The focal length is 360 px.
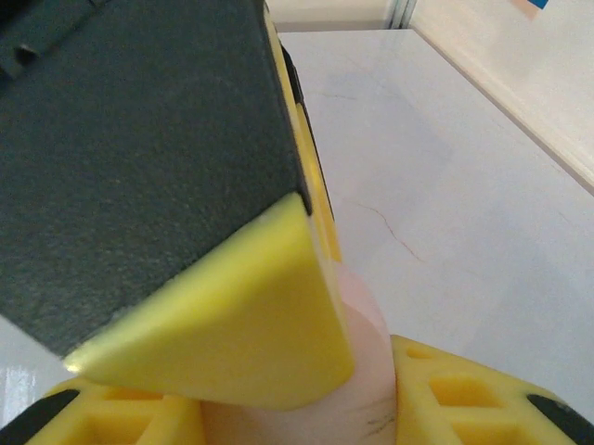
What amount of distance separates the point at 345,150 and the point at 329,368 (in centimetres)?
40.4

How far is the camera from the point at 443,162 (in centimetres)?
45.6

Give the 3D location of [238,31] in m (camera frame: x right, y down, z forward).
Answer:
(-0.007, -0.024, 0.045)

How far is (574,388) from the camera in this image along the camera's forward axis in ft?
0.97

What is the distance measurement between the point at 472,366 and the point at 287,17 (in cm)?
71.6

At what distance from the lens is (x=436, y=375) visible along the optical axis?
70 millimetres

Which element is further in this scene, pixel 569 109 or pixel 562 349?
pixel 569 109

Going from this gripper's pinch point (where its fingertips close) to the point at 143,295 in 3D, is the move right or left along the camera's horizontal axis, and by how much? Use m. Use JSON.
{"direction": "left", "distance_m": 0.022}

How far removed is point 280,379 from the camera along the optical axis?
0.06 m

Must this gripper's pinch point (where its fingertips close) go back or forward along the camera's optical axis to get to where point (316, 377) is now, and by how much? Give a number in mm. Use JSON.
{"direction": "back", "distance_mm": 31}

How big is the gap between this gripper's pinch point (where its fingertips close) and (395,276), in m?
0.27

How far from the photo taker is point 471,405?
63 millimetres

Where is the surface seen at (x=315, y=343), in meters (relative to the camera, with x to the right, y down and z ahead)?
(0.003, 0.019, 0.057)

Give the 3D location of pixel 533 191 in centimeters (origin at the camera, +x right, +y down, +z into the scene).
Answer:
(29.4, -3.6, 44.3)

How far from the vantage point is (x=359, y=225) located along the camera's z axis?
14.72 inches

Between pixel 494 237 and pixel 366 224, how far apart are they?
14.1 cm

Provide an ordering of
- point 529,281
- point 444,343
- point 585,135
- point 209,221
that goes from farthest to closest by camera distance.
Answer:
point 585,135 > point 529,281 > point 444,343 > point 209,221

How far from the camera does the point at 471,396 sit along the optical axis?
2.52 inches

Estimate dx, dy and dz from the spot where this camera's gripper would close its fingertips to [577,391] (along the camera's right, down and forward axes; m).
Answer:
(0.230, 0.105, 0.200)

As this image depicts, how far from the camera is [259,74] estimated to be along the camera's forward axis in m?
0.04

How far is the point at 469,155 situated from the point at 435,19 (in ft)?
1.11

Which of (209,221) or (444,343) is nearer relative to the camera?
(209,221)

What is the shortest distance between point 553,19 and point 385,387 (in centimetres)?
60.2

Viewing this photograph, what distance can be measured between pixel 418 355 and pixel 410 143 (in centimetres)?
43.4

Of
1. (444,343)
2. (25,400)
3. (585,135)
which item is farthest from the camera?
(585,135)

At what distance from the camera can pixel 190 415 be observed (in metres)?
0.06

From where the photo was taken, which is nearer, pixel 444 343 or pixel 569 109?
pixel 444 343
